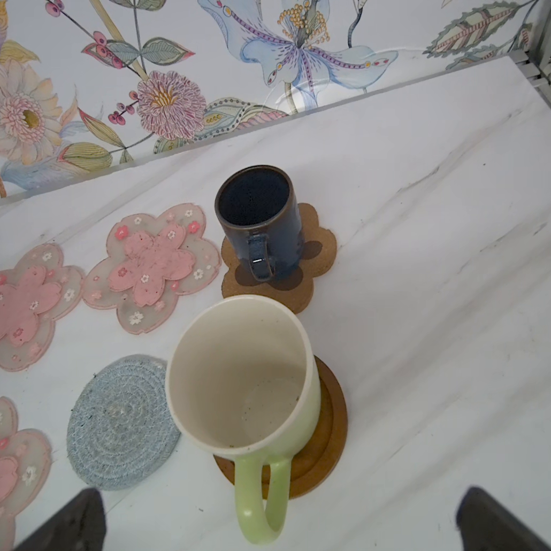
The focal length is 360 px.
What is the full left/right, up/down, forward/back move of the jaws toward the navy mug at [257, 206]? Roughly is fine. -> The move is 14 mm to the left, 17 mm up and 257 mm forward.
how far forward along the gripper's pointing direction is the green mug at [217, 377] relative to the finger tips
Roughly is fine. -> Around 135 mm to go.
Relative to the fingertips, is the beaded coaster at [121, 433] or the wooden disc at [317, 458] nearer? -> Go with the wooden disc.
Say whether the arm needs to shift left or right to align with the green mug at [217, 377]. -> That's left.
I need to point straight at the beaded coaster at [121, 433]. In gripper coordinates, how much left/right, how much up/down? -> To line the gripper up with the beaded coaster at [121, 433] in its own frame, it should move 129 mm to the left and 141 mm down.
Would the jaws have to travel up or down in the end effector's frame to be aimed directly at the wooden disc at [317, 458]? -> In the gripper's frame, pointing straight at the wooden disc at [317, 458] requires the gripper to move down.
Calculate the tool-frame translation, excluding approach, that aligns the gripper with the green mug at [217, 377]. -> The in-plane displacement from the gripper axis to the green mug at [217, 377] amounts to 38 mm to the left and 64 mm down.
